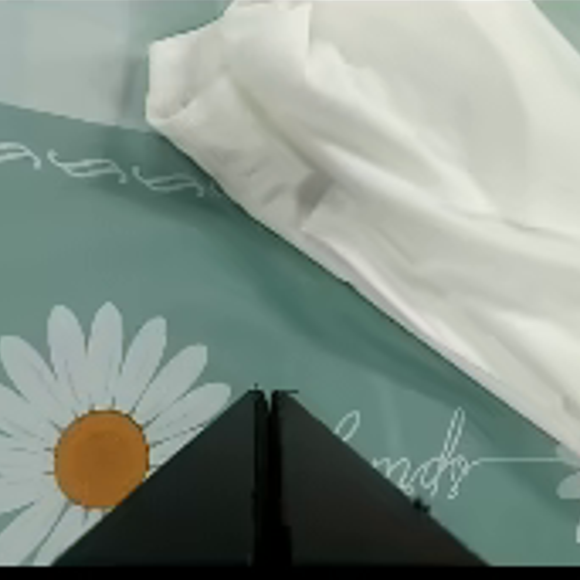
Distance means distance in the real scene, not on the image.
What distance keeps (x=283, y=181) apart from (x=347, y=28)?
0.259 feet

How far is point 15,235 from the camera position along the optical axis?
30.4cm

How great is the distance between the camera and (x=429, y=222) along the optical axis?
14.69 inches

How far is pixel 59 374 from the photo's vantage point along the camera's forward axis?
307mm

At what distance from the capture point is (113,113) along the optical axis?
1.077ft

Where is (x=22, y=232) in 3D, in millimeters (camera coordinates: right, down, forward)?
(-101, -22, 305)

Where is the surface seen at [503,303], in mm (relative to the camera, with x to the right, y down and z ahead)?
(101, 6, 388)

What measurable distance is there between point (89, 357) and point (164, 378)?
0.105 feet

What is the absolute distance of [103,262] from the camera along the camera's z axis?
0.320 metres

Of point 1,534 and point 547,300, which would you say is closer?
point 1,534

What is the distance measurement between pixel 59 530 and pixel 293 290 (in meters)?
0.140

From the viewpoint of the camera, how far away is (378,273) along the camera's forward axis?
0.384 meters

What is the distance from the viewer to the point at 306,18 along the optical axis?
1.202 ft

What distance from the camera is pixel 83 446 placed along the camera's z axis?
30.9 cm

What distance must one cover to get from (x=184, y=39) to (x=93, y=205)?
0.084m

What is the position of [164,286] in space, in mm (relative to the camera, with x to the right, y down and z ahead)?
(-51, -1, 332)

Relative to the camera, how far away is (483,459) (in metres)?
0.411

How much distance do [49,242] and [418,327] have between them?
0.176 m
